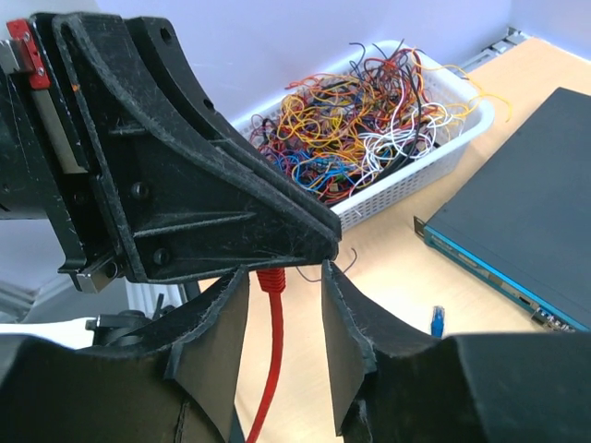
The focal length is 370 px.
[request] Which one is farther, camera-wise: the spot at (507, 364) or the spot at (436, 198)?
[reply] spot at (436, 198)
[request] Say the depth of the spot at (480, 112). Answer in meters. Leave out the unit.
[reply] 0.438
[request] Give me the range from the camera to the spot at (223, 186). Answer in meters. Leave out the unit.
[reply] 0.143
